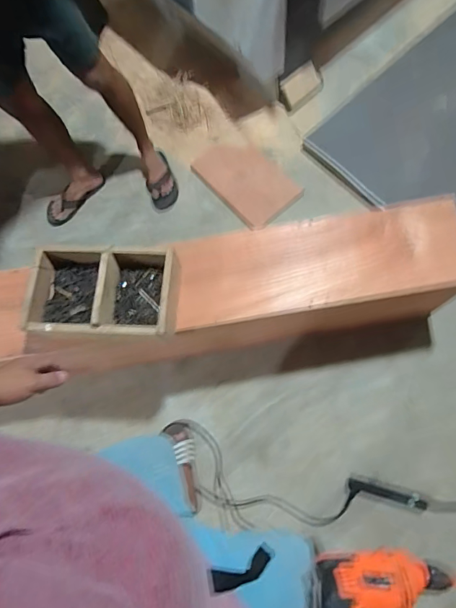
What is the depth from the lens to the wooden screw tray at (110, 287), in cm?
98.4
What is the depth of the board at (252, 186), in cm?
164.7
